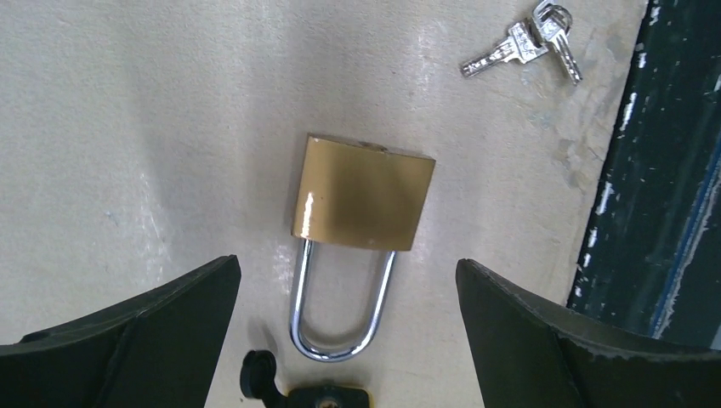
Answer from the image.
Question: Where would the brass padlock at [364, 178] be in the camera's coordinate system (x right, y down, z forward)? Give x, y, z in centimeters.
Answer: (-0.1, -1.2, 15.3)

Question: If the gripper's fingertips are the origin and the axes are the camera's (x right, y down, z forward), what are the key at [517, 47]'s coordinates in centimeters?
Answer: (7.5, -9.5, 1.2)

